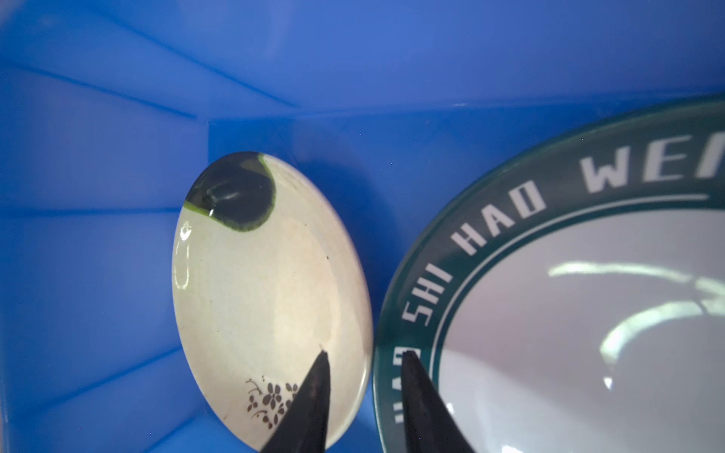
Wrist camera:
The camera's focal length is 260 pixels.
is the white lettered plate at (568,313) on the right or left of the robot hand in this shot? right
The white lettered plate at (568,313) is fixed. To meet it, should the cream flowered plate at (259,282) go farther from the camera or closer to the camera? Reply with one of those two words. closer
Is it necessary for the cream flowered plate at (259,282) to move right to become aligned with the motionless gripper? Yes
